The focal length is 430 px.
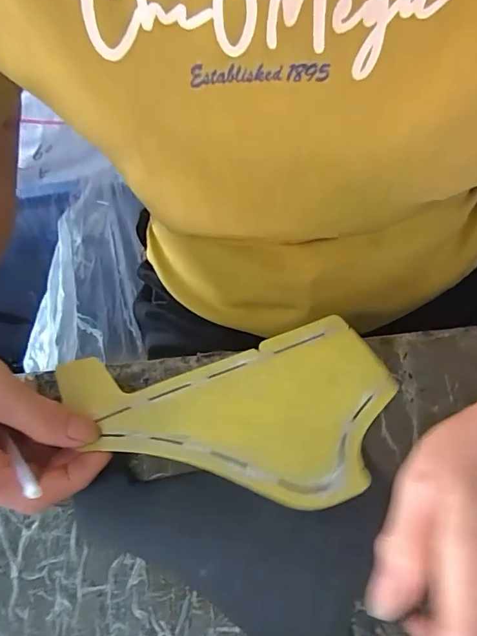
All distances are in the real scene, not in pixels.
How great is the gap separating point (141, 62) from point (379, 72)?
3.99 inches

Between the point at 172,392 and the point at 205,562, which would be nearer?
the point at 205,562

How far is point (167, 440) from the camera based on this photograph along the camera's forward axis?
23.6 centimetres

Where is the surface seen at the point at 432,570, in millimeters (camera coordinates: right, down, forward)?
(78, 102, 150)

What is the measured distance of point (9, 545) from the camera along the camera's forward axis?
24.2 cm

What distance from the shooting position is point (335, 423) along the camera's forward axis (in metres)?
0.238

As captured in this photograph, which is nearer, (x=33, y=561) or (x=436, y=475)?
(x=436, y=475)

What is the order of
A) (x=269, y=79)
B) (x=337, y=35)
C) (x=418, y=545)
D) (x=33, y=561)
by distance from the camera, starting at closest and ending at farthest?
(x=418, y=545) < (x=337, y=35) < (x=269, y=79) < (x=33, y=561)

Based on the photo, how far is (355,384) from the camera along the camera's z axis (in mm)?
250

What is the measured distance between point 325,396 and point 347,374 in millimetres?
19

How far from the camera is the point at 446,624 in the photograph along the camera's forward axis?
136 millimetres

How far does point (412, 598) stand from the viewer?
15.1cm

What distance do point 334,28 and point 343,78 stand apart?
0.064 ft

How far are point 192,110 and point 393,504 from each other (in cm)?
20.2

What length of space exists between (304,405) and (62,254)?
0.393m

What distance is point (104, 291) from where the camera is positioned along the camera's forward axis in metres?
0.642

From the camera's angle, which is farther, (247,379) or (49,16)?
(247,379)

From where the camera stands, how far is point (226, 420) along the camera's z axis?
24.5 cm

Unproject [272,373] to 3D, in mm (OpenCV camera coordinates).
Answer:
(22, 38, 264)

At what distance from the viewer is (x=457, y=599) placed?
13.8 centimetres

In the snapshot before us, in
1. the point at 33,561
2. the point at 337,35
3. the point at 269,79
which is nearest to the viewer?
the point at 337,35

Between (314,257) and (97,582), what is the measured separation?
24.3cm

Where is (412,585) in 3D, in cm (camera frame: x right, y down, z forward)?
(7.1, 11.0, 15.3)
